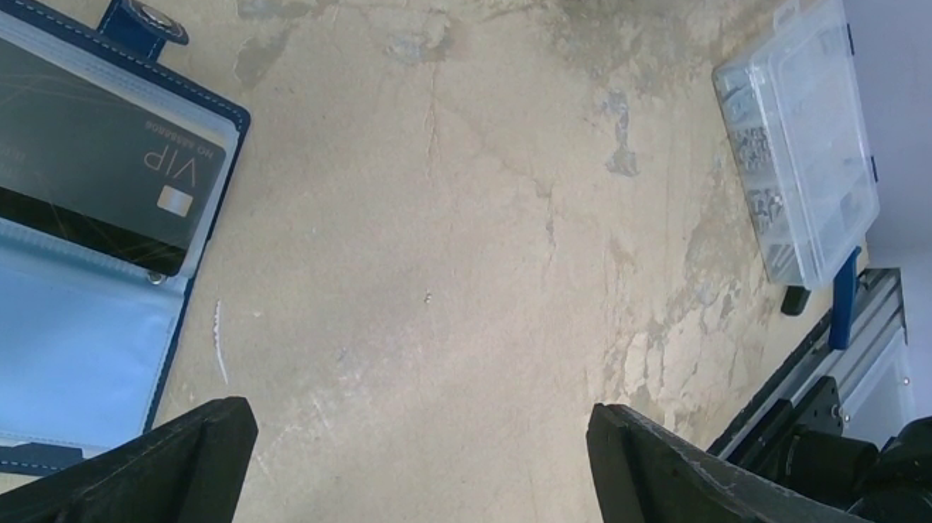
If a curtain were drawn across the photo starting from the left edge, would the dark credit card @ x=34, y=146 be hidden before the centre is?
yes
If someone said the camera shows the dark credit card @ x=34, y=146 on the gripper's left, would you disagree or agree?
agree
